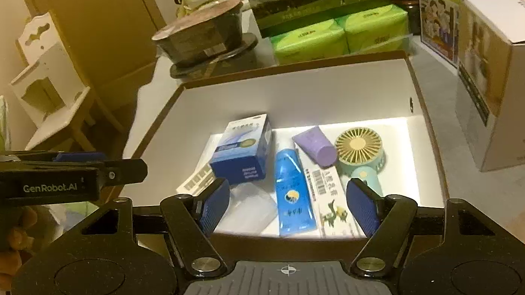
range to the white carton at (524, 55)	186 millimeters
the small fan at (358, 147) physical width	57 millimeters
